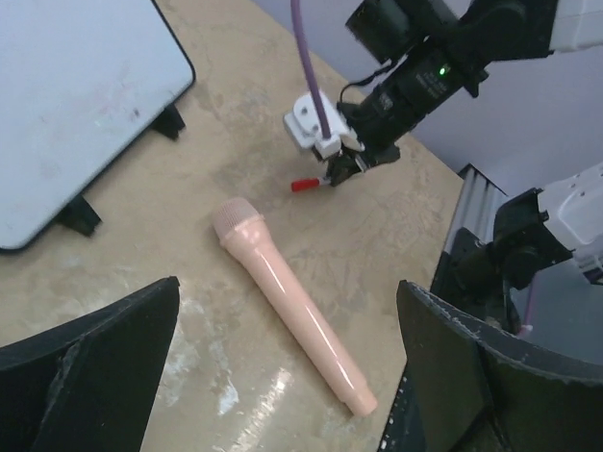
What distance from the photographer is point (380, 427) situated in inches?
13.76

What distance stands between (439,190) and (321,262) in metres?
0.31

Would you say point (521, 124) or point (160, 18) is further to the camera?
point (521, 124)

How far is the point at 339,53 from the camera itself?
689 mm

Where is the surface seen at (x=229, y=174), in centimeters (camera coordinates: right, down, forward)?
(-8.3, -5.9, 43.3)

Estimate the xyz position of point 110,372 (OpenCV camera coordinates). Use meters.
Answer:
(-0.049, 0.038, 0.096)

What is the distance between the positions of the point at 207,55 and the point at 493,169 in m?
0.55

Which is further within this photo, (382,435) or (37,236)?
(382,435)

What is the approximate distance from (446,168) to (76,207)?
595 mm

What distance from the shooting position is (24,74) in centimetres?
28.7

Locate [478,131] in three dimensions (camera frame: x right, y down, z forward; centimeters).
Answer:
(32.1, -17.2, 67.3)

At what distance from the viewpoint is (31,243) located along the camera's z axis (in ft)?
0.91

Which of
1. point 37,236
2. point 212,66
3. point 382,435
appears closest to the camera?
point 37,236

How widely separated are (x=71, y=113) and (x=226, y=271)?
190mm

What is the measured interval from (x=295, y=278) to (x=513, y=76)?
51.3 centimetres

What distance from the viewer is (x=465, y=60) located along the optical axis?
30.9cm

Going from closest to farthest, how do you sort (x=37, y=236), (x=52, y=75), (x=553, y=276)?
(x=37, y=236) → (x=52, y=75) → (x=553, y=276)

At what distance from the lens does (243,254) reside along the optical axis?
35.0 cm

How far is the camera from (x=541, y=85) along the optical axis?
23.09 inches

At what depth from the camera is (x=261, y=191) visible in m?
0.44

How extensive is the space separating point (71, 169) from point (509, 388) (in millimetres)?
341

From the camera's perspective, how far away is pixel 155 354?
0.409ft

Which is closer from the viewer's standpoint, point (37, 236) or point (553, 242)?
point (37, 236)
